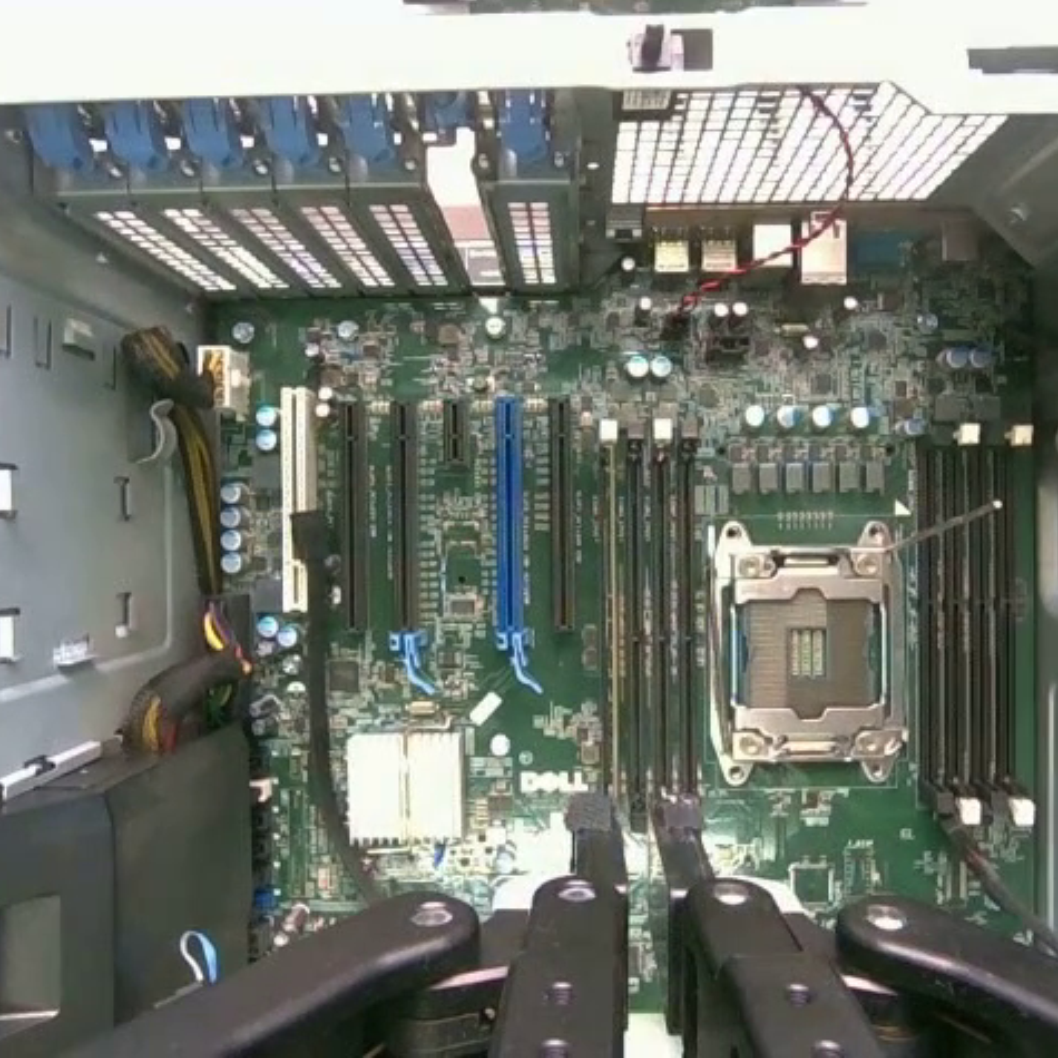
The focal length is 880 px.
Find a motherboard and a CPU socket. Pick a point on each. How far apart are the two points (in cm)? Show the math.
Motherboard: at (662, 540), depth ≈ 34.5 cm
CPU socket: at (807, 618), depth ≈ 34.3 cm
Offset across the image ≈ 6.4 cm
Depth offset = 34.5 − 34.3 = 0.2 cm
Distance = √(offset across the image² + depth offset²) = √(6.4² + 0.2²) = 6.4 cm
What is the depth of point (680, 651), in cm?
34.5
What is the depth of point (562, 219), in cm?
26.7
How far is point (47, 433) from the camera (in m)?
0.249
